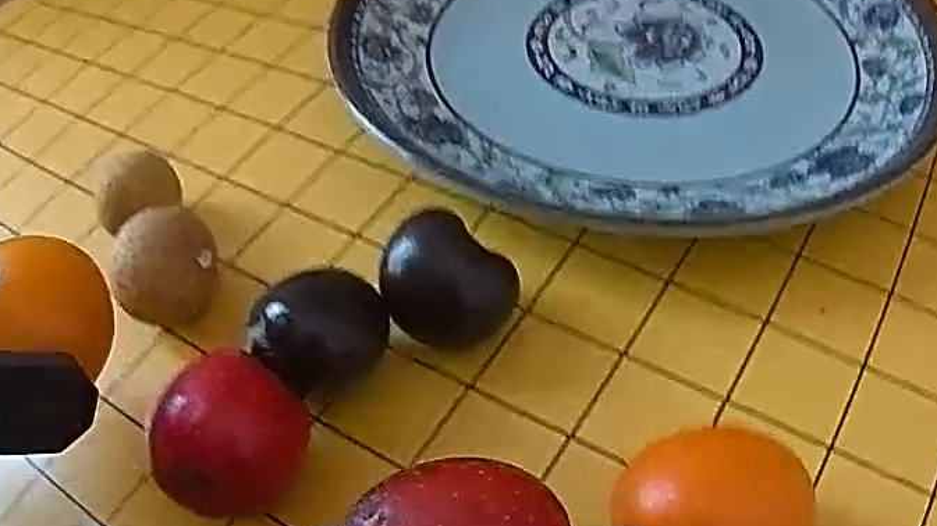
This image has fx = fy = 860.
If the image is revealed gradually from the bottom up, which of the orange fruit @ <723, 503> or the dark fruit @ <444, 283> appears last?
The dark fruit.
Which way, left or right, should the view swing so the shot moves off the dark fruit @ <444, 283> and onto the orange fruit @ <723, 503>?
Right.
